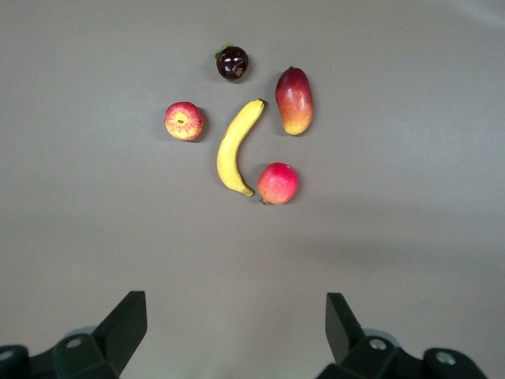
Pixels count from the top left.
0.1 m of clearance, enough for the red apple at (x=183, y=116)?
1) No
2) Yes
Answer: 2
